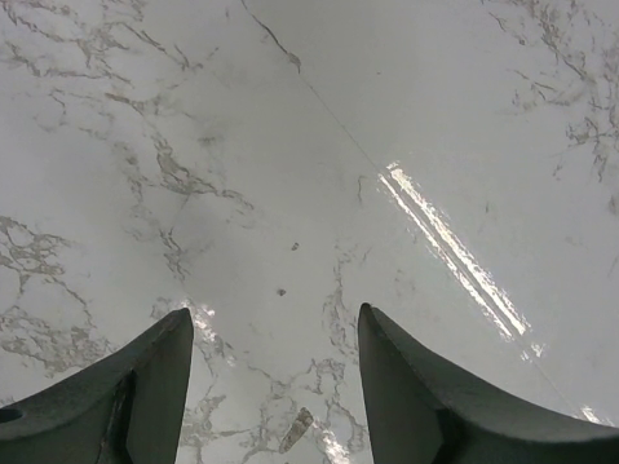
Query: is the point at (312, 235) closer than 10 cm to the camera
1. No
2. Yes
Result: 1.
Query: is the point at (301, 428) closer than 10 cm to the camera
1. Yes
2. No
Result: 2.
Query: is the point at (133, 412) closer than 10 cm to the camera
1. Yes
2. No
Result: 1.
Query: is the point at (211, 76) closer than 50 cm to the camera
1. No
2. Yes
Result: 2.
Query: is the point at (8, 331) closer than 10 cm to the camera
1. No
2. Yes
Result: 1.
